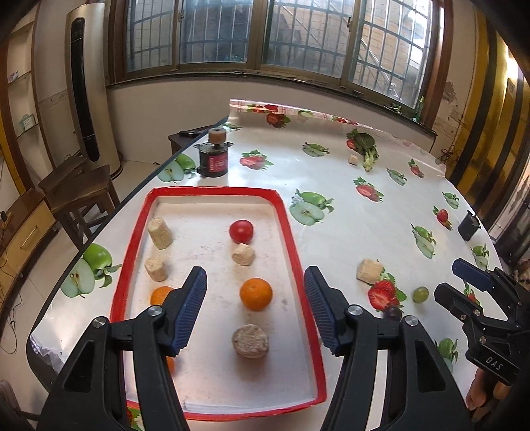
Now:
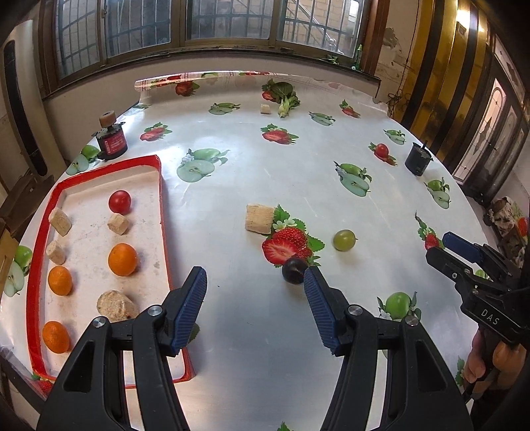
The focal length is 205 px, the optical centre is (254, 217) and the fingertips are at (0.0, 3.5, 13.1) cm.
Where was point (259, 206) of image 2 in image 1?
[373, 261]
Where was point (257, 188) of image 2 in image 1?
[361, 242]
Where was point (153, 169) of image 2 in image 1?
[267, 203]
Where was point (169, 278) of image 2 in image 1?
[306, 318]
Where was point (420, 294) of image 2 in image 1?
[459, 341]
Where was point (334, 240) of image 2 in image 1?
[414, 294]
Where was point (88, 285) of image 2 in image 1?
[204, 312]
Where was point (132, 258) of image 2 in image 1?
[270, 295]
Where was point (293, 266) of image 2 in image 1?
[392, 313]
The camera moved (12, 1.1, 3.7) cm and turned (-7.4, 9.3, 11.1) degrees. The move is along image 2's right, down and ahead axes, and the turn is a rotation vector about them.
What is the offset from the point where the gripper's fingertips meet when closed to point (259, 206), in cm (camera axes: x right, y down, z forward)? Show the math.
In image 1: (373, 261)
Lens distortion: too large to triangulate
Estimated depth ≈ 23.1 cm
Right of the camera = (x − centre x) × depth / focal length = (259 − 254) × 23.1 / 205 = 0.6 cm
Down from the camera = (y − centre y) × depth / focal length = (206 − 217) × 23.1 / 205 = -1.2 cm
Offset = (right, down, depth) − fingertips = (0.6, -1.2, 23.1) − (0.0, 3.5, 13.1) = (0.6, -4.7, 10.0) cm
Between the fingers? no
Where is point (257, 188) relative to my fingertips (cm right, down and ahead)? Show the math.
In image 1: (361, 242)
Lens distortion: too large to triangulate
Estimated depth ≈ 28.9 cm
Right of the camera = (x − centre x) × depth / focal length = (257 − 254) × 28.9 / 205 = 0.4 cm
Down from the camera = (y − centre y) × depth / focal length = (188 − 217) × 28.9 / 205 = -4.1 cm
Offset = (right, down, depth) − fingertips = (0.4, -4.1, 28.9) − (0.0, 3.5, 13.1) = (0.4, -7.6, 15.8) cm
Between the fingers? no
